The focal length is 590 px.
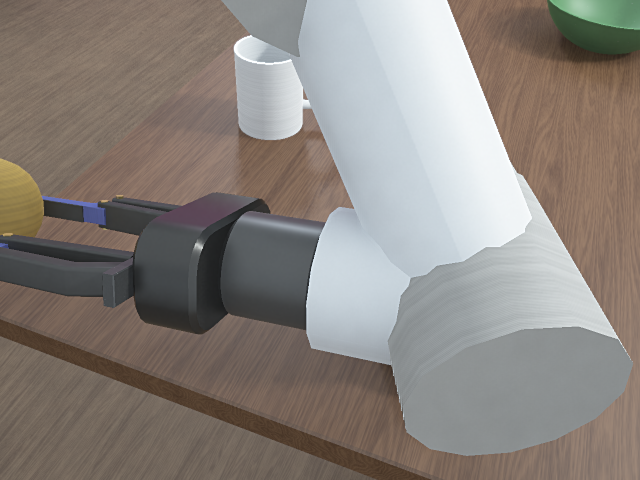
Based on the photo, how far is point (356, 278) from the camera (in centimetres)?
24.6

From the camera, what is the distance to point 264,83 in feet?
1.956

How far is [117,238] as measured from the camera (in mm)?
519

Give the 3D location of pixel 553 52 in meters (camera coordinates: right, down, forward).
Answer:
(0.326, -0.262, 0.829)

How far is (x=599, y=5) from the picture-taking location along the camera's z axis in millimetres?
896

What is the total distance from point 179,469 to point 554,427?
0.878 meters

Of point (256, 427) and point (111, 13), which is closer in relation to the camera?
point (256, 427)

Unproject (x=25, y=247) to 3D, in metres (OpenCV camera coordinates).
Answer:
(-0.140, 0.004, 0.283)

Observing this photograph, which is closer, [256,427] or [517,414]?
[517,414]

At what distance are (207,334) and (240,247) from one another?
7.68 inches

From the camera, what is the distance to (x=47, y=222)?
53.1 centimetres

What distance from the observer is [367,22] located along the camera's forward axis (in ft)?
0.719

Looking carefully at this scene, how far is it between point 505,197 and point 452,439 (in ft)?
0.336

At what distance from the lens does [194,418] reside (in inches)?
42.16

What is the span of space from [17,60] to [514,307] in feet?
7.319

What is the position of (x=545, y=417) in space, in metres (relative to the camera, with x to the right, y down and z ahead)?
(0.092, 0.073, 0.243)

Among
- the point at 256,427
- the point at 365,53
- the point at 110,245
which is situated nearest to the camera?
the point at 365,53

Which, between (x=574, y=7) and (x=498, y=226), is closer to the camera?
(x=498, y=226)

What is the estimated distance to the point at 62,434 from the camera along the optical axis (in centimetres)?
103.8

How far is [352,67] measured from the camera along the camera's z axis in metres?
0.225

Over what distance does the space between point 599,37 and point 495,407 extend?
708mm

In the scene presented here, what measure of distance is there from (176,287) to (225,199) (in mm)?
69

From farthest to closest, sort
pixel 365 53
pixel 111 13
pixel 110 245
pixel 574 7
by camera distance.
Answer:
pixel 111 13 > pixel 574 7 > pixel 110 245 > pixel 365 53
